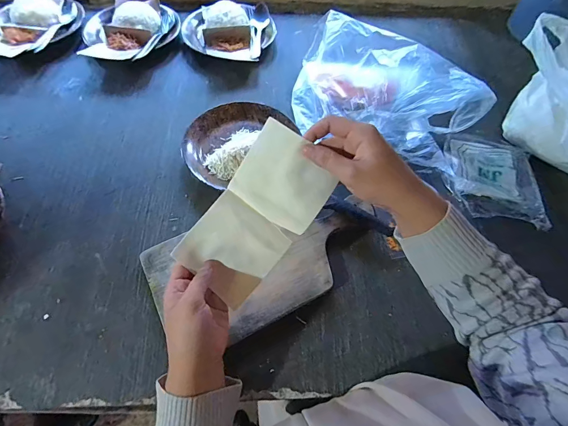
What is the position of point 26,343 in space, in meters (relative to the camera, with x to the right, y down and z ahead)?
(-0.301, 0.153, 0.385)

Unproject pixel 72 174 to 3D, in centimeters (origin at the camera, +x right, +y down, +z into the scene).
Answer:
(-32.9, -6.0, 51.2)

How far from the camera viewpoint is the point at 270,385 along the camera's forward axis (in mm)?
374

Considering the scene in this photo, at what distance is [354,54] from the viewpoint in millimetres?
557

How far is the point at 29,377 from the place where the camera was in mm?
369

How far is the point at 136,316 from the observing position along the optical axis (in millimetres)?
401

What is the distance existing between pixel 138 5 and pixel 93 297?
1.965 feet

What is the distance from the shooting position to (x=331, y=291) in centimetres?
42.8

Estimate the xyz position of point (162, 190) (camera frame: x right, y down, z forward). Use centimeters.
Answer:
(-18.4, -3.4, 49.9)

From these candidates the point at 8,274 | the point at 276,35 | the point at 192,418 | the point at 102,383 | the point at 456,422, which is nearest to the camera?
the point at 456,422

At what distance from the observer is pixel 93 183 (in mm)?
505

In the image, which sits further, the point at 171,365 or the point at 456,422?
the point at 171,365

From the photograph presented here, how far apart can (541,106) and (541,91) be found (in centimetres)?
2.9

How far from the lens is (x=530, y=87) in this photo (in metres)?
0.548

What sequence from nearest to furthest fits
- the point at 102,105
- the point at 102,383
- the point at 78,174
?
the point at 102,383 → the point at 78,174 → the point at 102,105

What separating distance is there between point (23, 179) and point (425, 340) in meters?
0.609

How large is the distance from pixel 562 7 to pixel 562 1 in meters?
0.011

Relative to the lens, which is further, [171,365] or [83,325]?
[83,325]

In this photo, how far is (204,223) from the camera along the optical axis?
36.0 cm

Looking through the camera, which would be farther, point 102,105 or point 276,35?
point 276,35

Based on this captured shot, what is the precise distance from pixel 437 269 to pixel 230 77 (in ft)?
1.670

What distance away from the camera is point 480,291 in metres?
0.330

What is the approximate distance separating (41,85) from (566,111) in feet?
2.915
